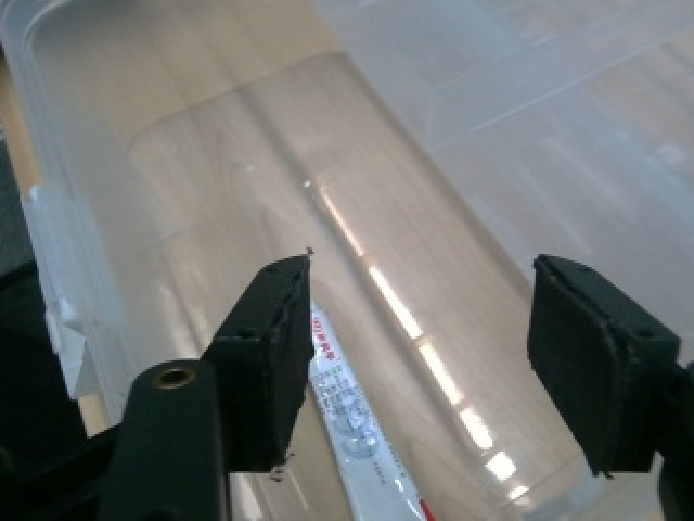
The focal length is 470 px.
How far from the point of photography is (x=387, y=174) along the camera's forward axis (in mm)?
294

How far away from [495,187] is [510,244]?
0.040 metres

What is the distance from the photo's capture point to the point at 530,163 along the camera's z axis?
28.8cm

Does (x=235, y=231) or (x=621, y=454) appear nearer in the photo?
(x=621, y=454)

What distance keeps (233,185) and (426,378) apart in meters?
0.167

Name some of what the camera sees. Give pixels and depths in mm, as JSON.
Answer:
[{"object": "small white tube", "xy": [352, 420], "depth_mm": 219}]

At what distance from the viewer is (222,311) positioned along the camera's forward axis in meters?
0.261

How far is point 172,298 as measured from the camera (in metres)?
0.267

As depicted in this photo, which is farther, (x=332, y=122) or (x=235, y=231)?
(x=332, y=122)

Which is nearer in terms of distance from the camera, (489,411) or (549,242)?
(489,411)

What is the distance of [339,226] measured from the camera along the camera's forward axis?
0.279 m

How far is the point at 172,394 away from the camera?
6.6 cm

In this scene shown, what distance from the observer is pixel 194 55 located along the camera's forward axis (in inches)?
14.17

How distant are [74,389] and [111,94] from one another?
243 mm

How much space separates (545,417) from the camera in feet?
0.719

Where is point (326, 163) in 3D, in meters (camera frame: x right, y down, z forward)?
(-0.012, -0.061, 0.302)

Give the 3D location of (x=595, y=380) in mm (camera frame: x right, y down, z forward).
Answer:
(41, 20, 74)

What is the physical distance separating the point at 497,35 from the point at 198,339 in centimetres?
29.8
